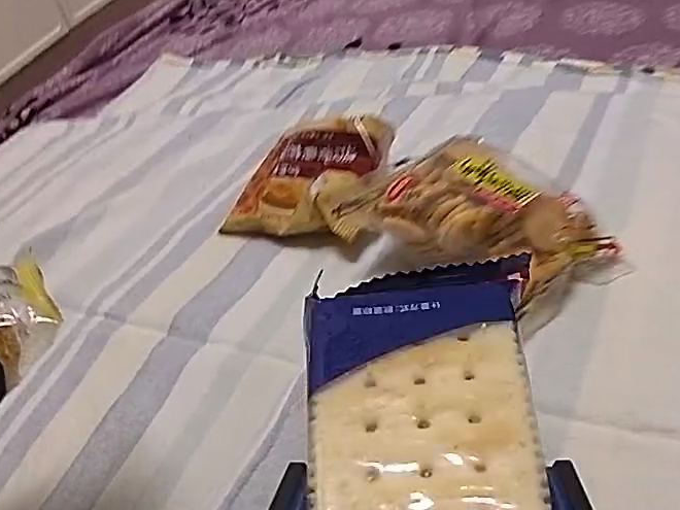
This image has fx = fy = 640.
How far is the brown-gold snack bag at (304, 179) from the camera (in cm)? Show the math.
Actual size ≈ 8.2 cm
Endpoints: (258, 233), (362, 115)
Size in pixels = √((362 - 258)² + (233 - 115)²) = 157 px
Depth = focal length · actual size / size in pixels = 640 · 8.2 / 157 = 33.4 cm
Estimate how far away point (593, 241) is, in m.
0.251
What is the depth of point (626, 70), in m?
0.537
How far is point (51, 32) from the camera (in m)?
0.804
